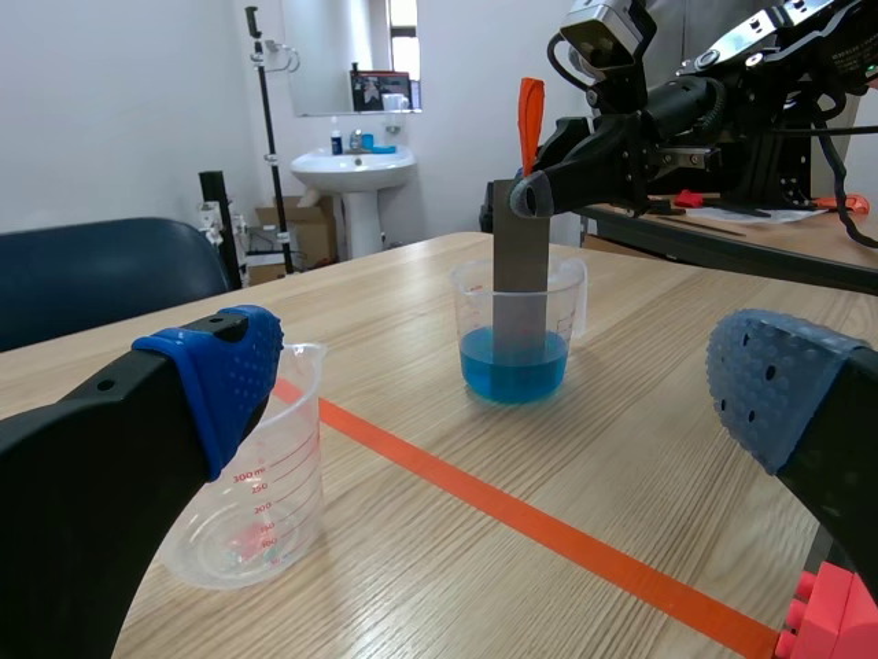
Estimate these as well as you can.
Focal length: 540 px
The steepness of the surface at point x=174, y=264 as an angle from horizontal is 58°.
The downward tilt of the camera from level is 22°.
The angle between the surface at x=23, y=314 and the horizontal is 89°.
